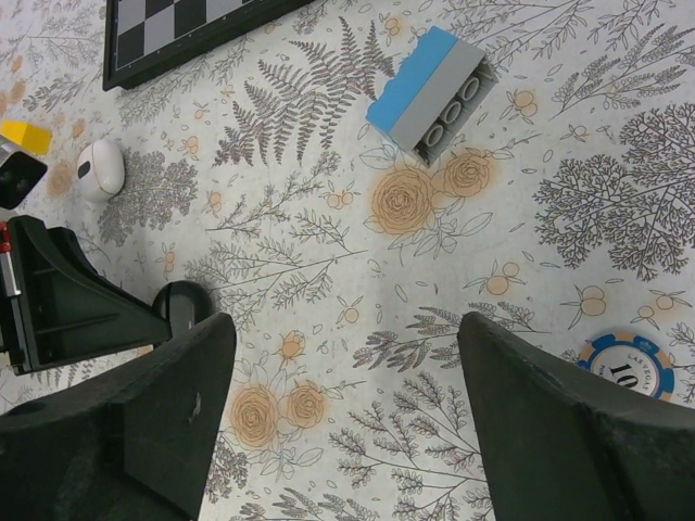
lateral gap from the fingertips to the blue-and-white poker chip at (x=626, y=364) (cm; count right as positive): 13.3
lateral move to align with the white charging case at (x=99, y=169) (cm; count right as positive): -21.2
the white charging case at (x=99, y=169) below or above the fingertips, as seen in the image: above
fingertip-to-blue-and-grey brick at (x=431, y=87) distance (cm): 16.5
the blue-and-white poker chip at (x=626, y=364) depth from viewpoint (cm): 22.2
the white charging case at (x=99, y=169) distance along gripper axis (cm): 23.6
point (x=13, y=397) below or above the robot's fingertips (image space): below
